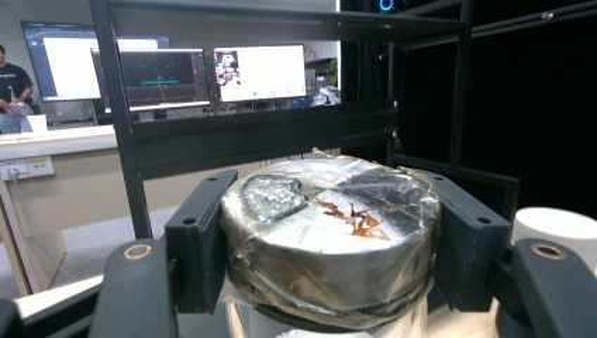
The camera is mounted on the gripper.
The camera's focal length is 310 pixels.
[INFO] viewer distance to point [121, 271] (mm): 61
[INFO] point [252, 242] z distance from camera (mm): 68
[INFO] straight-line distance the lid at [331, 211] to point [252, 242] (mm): 21
